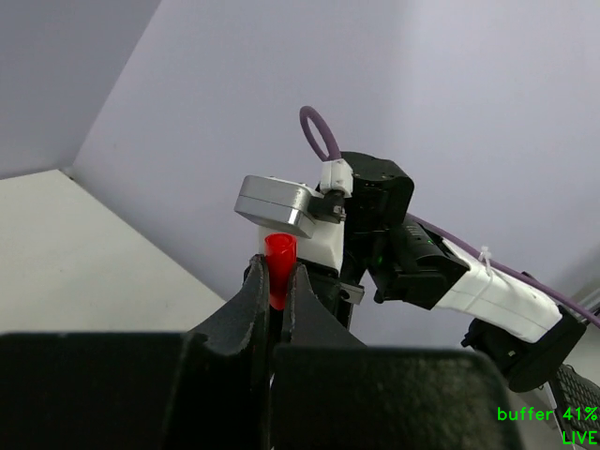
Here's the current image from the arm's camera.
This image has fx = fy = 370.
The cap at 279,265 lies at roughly 13.6 centimetres from the camera.
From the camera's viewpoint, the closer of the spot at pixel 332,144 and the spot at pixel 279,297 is the spot at pixel 279,297.
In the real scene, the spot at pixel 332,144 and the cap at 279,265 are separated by 13.5 centimetres, point to point.
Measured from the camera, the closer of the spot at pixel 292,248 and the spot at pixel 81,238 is the spot at pixel 292,248.
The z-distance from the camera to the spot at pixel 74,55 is 61.3 centimetres.
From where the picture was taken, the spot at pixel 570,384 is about 67.2 centimetres away.
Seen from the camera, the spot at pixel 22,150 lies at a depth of 66.1 centimetres.
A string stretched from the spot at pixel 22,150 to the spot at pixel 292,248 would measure 74.0 centimetres.
